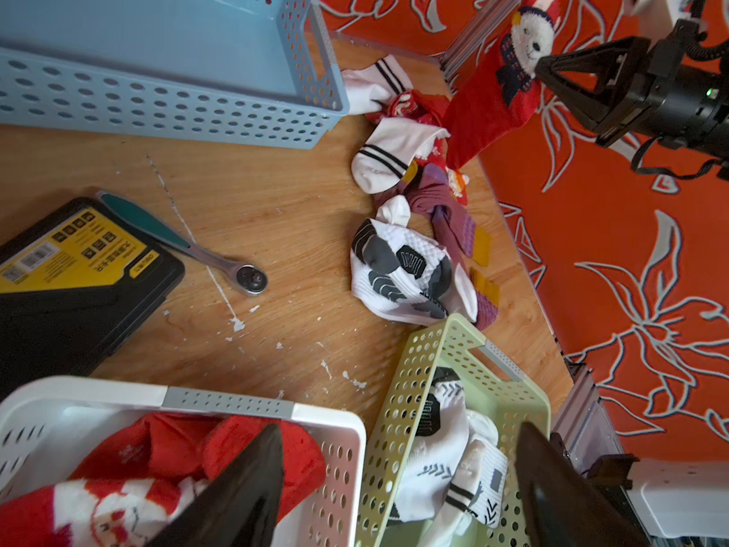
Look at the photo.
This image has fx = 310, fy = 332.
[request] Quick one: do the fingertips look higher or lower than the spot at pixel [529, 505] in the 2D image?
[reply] Higher.
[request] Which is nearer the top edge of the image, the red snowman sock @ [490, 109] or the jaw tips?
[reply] The red snowman sock @ [490, 109].
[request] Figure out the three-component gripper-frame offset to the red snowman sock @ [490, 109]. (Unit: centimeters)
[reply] 11.5 cm to the right, then 7.7 cm up, then 35.7 cm forward.
